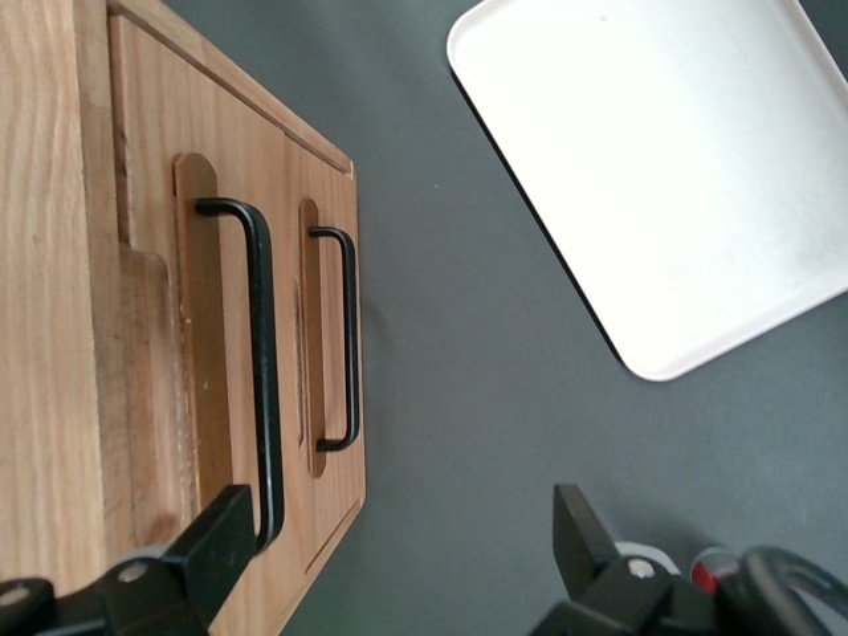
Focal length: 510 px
To grasp the black handle seen at (x=257, y=235), the jaws have to slide left.
The remaining forward travel before the fingers are even with the black handle seen at (x=257, y=235) is 7.9 centimeters.
To aim directly at the black handle seen at (x=257, y=235), the end effector must shift, in its own camera frame, up.
